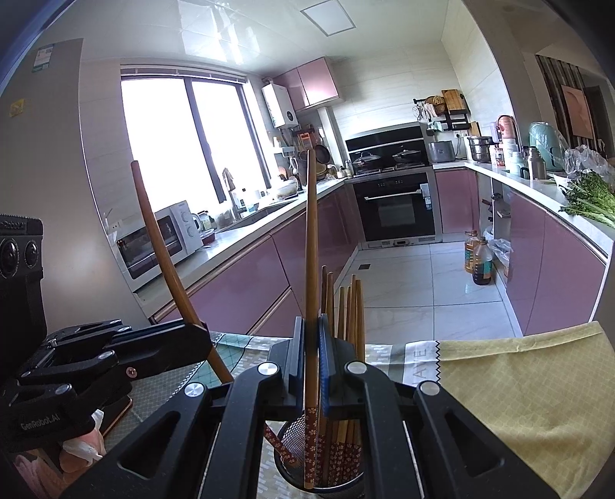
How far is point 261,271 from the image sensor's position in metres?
1.097

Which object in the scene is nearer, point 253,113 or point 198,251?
point 198,251

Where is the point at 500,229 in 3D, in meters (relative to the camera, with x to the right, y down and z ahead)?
(1.302, -0.250, 1.203)

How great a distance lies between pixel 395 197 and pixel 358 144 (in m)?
0.800

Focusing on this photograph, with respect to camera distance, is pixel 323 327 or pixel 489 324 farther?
pixel 489 324

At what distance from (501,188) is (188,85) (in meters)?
2.477

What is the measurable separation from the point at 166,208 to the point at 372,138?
225.1 cm

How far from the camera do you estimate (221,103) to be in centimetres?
173.9

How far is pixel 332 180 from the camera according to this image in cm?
234.3

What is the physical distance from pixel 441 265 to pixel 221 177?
6.509 ft

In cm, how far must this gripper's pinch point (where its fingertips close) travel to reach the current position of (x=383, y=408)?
7.5

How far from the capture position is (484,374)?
0.720 feet

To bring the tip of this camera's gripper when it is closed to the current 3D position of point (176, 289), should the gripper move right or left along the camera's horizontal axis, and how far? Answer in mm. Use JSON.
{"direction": "left", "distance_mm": 60}

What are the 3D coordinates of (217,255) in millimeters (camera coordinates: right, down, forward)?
(-352, -42, 862)

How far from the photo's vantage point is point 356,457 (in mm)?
153

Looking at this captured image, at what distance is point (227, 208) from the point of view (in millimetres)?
1539

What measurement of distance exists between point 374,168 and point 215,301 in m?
2.052

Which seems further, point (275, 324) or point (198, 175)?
point (198, 175)

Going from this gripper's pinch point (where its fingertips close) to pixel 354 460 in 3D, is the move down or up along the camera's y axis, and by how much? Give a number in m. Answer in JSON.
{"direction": "down", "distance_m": 0.136}

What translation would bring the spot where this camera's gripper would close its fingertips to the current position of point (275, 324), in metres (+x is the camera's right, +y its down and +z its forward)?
(-0.168, 0.253, 1.006)

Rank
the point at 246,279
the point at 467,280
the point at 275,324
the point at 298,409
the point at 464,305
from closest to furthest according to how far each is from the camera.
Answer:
the point at 298,409
the point at 246,279
the point at 275,324
the point at 464,305
the point at 467,280

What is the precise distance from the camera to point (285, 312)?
1.221m

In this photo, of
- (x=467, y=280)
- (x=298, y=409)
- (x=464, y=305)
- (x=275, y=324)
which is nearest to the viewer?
(x=298, y=409)

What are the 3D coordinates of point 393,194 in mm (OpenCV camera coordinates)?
(813, -693, 2111)

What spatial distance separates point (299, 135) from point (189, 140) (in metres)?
1.415

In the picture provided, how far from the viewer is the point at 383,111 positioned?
2164 mm

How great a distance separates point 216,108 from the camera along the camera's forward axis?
5.534 ft
